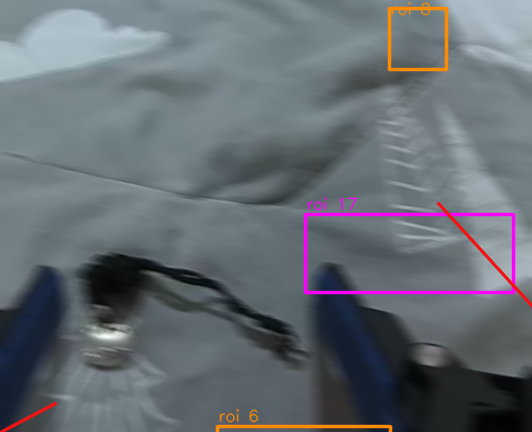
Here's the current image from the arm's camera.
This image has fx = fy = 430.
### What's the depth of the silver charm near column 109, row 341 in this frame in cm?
Around 11.7 centimetres

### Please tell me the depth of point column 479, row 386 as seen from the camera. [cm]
Around 7.6 centimetres

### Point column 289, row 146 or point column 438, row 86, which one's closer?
Point column 289, row 146

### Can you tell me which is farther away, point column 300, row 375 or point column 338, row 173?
Point column 338, row 173

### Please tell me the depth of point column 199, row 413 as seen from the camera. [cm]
Around 11.5 centimetres

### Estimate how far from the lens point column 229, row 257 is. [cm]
Around 13.2 centimetres

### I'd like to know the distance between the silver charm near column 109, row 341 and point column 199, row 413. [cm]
Around 3.4 centimetres

